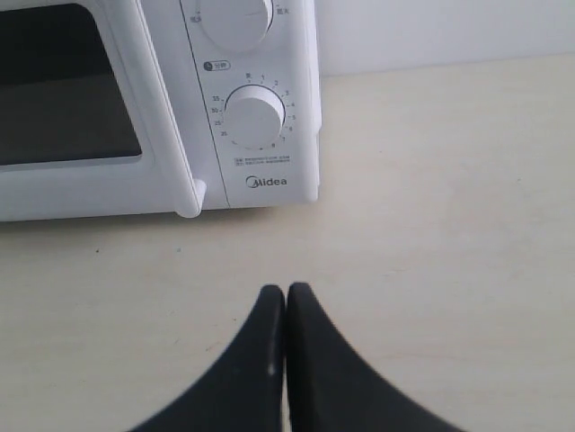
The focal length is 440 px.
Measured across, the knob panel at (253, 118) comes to 1.7 in.
